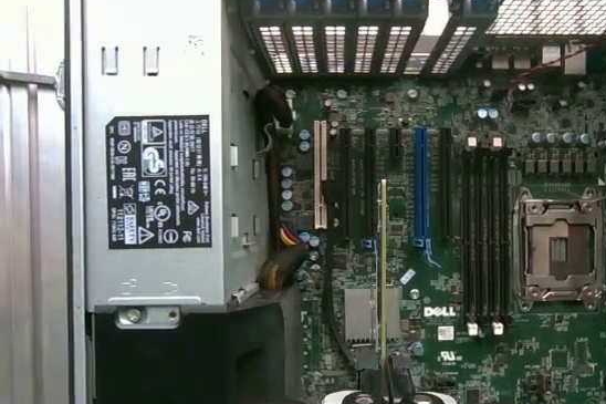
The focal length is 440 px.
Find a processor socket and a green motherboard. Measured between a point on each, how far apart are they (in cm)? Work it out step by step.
Processor socket: at (559, 242), depth ~ 36.0 cm
Green motherboard: at (482, 154), depth ~ 35.5 cm
Difference across the image ~ 9.7 cm
Depth difference = 36.0 - 35.5 = 0.5 cm
Straight-line distance = sqrt(difference across the image**2 + depth difference**2) = sqrt(9.7**2 + 0.5**2) = 9.7 cm
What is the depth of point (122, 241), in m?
0.209
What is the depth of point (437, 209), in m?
0.358
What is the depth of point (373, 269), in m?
0.358
